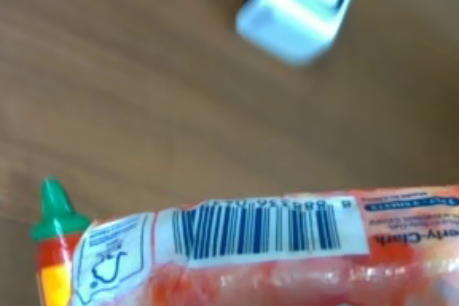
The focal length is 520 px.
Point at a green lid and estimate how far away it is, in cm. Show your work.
Position in the image: (61, 223)
Edge pixels: (30, 233), (69, 200)
Size in pixels = sqrt((69 - 30)^2 + (233 - 200)^2) = 51 px
Real size: about 3.5 cm
Distance from the camera = focal length * real size / size in pixels = 520 * 3.5 / 51 = 35.7 cm
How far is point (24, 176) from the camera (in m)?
0.38
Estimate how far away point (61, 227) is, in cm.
36.0
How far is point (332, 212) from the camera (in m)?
0.07
